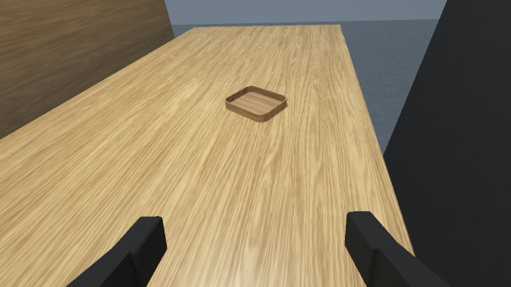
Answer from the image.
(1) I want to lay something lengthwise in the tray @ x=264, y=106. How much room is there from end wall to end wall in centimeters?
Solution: 8.9 centimeters.
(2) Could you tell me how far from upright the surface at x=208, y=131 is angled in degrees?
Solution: 90°.
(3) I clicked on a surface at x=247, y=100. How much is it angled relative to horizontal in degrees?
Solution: 0°.
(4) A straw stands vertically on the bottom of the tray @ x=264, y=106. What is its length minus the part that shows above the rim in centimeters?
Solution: 1.2 centimeters.
